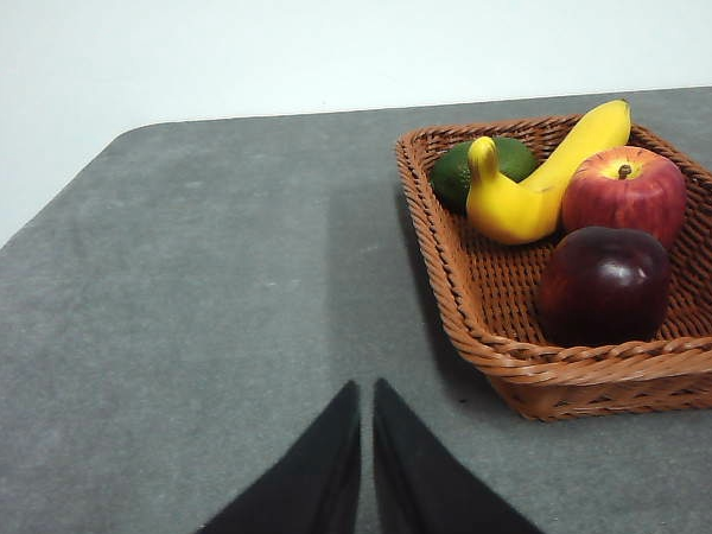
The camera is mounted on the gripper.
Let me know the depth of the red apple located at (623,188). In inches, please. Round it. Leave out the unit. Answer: 12
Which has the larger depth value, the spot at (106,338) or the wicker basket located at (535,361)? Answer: spot at (106,338)
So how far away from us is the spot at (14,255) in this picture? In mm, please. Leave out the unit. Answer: 429
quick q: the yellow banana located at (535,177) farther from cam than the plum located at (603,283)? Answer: yes
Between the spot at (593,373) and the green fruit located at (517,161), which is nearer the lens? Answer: spot at (593,373)
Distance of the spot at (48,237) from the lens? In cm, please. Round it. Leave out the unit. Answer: 45
